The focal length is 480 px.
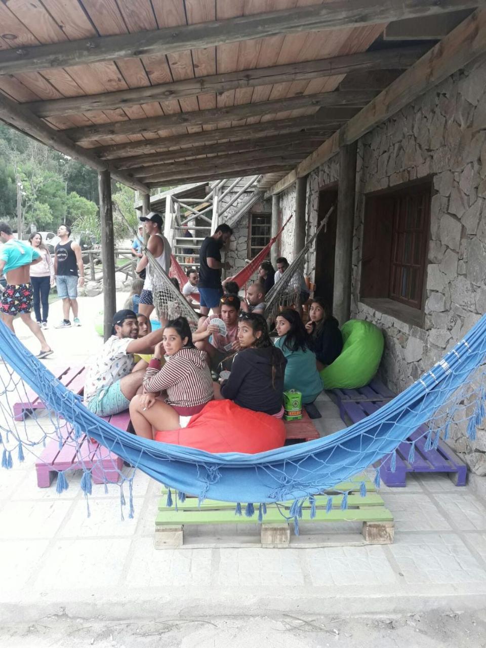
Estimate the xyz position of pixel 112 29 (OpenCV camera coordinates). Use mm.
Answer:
(-490, -1102, 1812)

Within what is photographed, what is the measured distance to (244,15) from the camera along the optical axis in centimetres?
181

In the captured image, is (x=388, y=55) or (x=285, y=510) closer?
(x=285, y=510)

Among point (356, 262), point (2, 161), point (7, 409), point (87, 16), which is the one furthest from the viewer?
point (2, 161)

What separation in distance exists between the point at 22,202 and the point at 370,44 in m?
22.3

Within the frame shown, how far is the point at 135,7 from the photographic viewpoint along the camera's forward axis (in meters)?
1.67

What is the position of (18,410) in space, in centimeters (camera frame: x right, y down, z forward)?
(-135, 52, 291)

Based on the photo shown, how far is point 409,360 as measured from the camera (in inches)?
117

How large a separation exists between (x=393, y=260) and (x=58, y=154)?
26771mm

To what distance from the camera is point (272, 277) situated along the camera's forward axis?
18.4ft

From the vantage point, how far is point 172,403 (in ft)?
7.45

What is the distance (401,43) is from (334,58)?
0.37 metres

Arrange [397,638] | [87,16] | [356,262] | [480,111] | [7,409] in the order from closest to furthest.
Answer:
[397,638]
[87,16]
[480,111]
[7,409]
[356,262]

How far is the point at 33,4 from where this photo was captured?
5.16 ft

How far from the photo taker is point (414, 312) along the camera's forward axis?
10.8 ft

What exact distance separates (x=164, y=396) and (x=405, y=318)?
1666 millimetres

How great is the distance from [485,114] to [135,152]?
261 centimetres

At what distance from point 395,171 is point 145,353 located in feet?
6.74

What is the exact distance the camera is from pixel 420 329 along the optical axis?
111 inches

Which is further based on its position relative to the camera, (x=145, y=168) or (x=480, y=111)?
(x=145, y=168)

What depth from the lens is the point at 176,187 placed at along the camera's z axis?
404 inches

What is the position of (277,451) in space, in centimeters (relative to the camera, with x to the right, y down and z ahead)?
(11, 42, 158)

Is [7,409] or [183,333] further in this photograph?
[7,409]
